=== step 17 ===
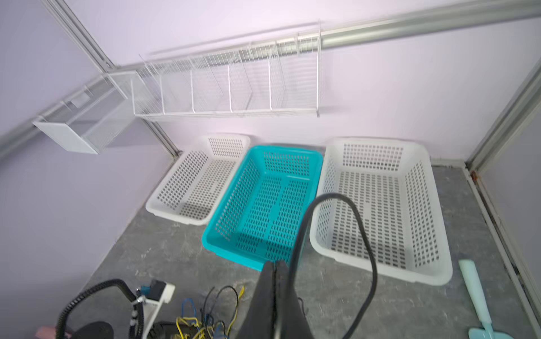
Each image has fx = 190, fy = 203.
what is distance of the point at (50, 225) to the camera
565 millimeters.
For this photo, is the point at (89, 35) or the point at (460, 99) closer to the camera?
The point at (460, 99).
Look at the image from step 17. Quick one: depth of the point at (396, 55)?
457 millimeters.
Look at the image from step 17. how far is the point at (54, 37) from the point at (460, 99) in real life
1154 millimeters.
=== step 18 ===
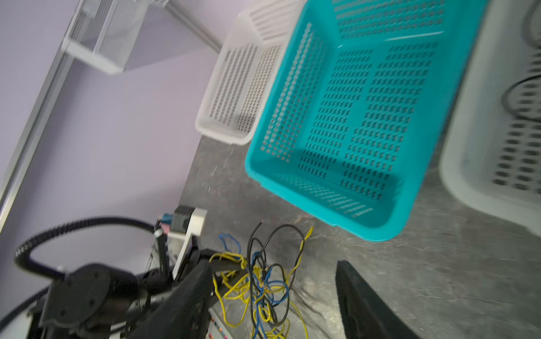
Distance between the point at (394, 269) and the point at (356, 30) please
395 millimeters.
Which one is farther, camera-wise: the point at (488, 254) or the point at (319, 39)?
The point at (319, 39).
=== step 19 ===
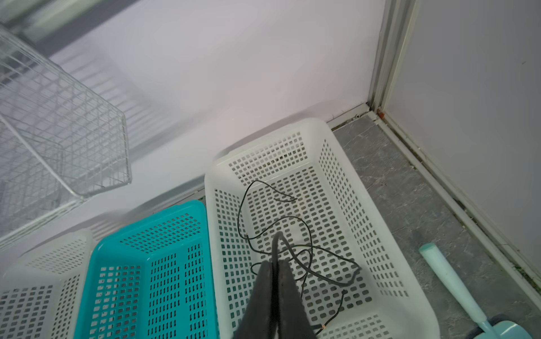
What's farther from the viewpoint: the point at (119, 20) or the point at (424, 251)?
The point at (424, 251).
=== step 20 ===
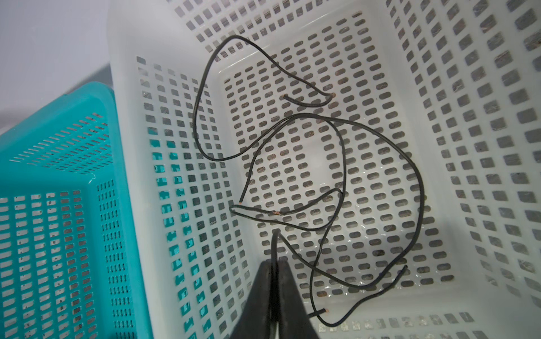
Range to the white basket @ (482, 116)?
121 millimeters.
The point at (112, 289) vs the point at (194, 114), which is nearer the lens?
The point at (194, 114).
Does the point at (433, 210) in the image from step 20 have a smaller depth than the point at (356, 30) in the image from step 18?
Yes.
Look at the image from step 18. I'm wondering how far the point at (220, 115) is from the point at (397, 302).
549 millimeters.
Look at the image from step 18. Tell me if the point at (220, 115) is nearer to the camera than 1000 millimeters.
Yes.
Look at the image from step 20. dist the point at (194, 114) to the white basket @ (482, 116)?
230 millimeters.
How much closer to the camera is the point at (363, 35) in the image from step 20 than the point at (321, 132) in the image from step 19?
173 millimeters.
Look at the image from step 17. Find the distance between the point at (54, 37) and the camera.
565 millimeters.
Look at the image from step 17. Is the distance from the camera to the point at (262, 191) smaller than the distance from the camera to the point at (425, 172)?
No.
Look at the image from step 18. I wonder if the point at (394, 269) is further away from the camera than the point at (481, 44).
Yes.
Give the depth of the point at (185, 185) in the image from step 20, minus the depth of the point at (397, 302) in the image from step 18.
-84 millimeters.
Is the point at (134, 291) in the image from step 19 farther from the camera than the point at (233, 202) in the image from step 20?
Yes.
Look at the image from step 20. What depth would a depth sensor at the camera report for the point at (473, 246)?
151 millimeters.
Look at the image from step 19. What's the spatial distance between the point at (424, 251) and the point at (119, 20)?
513 millimeters.
